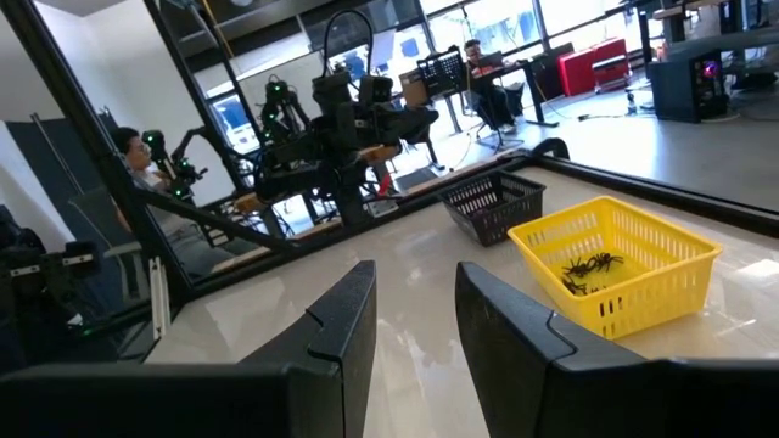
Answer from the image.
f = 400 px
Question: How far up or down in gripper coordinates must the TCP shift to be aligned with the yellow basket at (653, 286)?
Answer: down: 93 millimeters

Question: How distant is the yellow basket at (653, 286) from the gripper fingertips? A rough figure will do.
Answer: 260 millimeters

